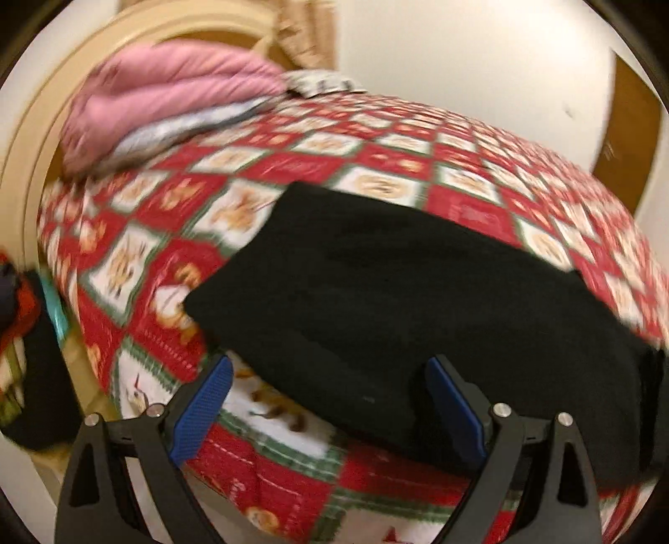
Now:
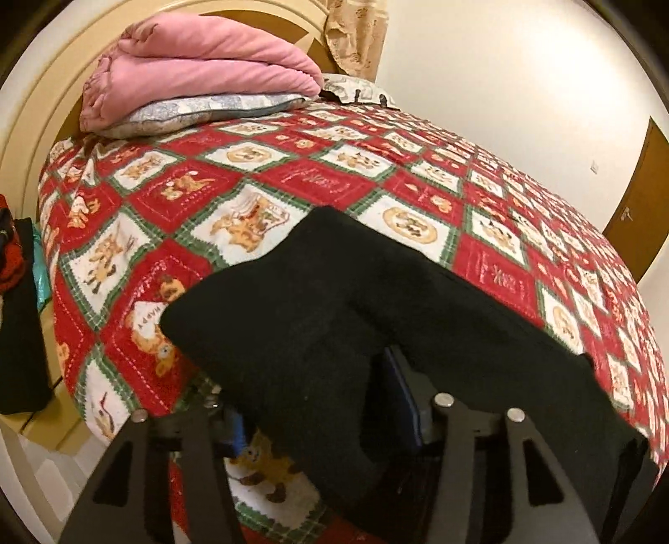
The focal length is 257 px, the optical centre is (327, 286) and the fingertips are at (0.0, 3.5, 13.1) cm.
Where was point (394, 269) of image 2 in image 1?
[372, 219]
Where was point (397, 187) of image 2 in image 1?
[367, 159]
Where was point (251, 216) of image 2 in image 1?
[241, 204]
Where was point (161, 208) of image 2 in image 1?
[163, 216]
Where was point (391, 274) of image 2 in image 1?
[369, 224]
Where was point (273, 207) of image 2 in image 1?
[259, 194]
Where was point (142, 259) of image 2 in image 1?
[155, 258]
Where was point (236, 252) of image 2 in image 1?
[236, 233]
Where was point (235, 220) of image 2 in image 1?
[229, 211]
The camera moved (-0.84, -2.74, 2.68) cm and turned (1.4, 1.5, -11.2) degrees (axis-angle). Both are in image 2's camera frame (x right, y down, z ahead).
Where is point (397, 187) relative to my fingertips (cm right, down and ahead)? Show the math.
In image 1: (367, 159)
Lens distortion: small
Without the rotation = (367, 159) rotated by (-1.4, -1.5, 11.2) degrees = (383, 177)
Shift in x = 383 - 397 = -14 px
Pixels from centre = 383 - 327 = 56 px
Depth = (focal length * move right - pixels from centre * move ahead) / shift = (257 * (-0.84) - 56 * 2.68) / (-14) = (-215.88 - 150.08) / (-14) = -365.96 / (-14) = 26.1 cm
Right of the camera ~ 7.8 cm
Down from the camera ~ -10.9 cm
From the fingertips = (right, down, depth) - fingertips = (7.8, -10.9, 26.1) - (0.0, 3.5, 13.1) = (7.8, -14.4, 13.0) cm
Between the fingers? no
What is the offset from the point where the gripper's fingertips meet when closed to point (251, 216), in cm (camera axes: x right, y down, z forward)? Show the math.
In image 1: (241, 204)
Lens distortion: too large to triangulate
Depth ~ 18.1 cm
Right of the camera ~ -5.7 cm
Down from the camera ~ -5.2 cm
From the fingertips = (right, down, depth) - fingertips = (-5.7, -5.2, 18.1) - (0.0, 3.5, 13.1) = (-5.7, -8.7, 5.0) cm
Between the fingers? no
